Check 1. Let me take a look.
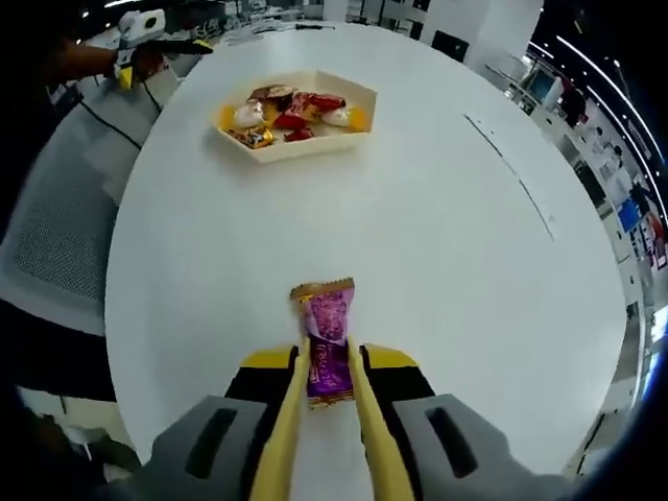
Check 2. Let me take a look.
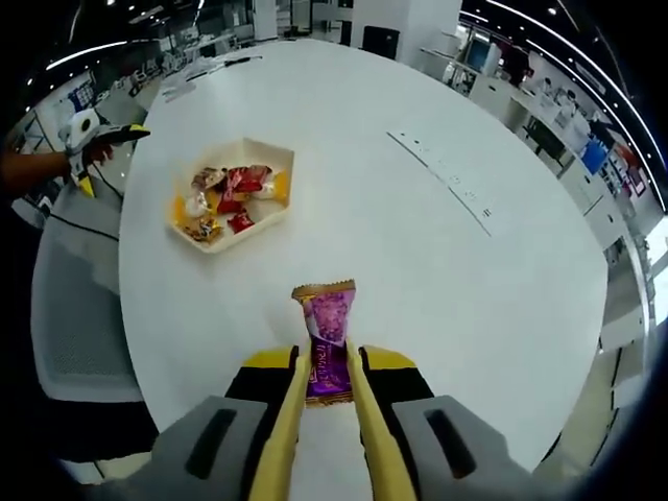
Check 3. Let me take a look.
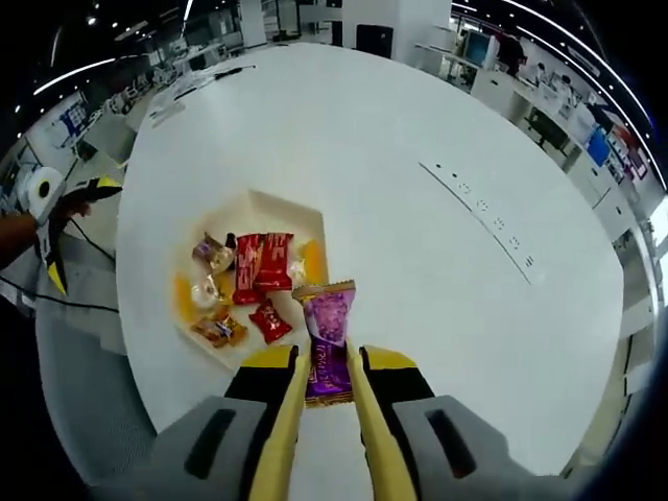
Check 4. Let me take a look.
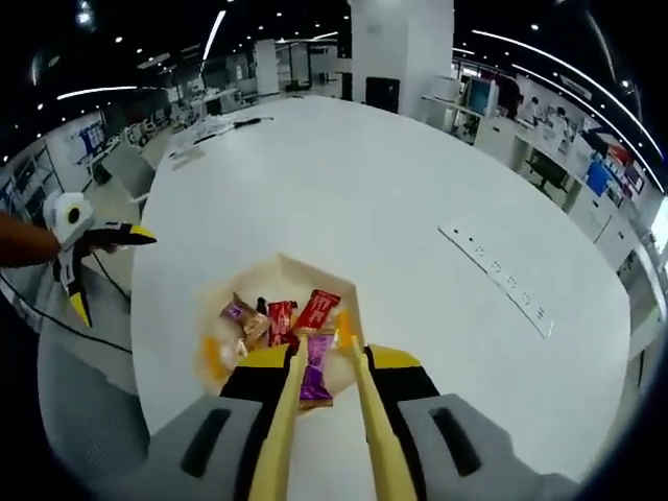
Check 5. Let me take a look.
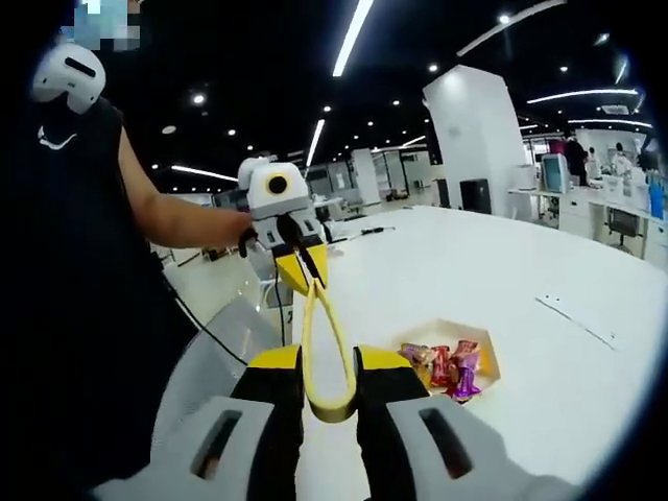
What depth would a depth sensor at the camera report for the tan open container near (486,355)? ~10.6 in
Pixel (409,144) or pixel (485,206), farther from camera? pixel (409,144)
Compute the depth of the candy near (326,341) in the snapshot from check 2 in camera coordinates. ~4.8 in
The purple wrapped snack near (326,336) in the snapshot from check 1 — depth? ~4.9 in
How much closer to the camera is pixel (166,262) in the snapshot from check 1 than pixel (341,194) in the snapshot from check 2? 6.3 in
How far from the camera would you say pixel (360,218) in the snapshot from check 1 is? ~7.3 in
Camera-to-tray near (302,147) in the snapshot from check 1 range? ~7.4 in
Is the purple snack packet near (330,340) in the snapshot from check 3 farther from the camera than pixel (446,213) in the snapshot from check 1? no
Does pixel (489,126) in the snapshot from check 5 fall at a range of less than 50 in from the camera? no
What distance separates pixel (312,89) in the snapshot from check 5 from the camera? ~107.3 in
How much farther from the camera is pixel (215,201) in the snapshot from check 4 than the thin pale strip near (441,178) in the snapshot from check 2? 4.5 in
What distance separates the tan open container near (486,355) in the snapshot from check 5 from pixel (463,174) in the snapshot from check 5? ~124.7 in
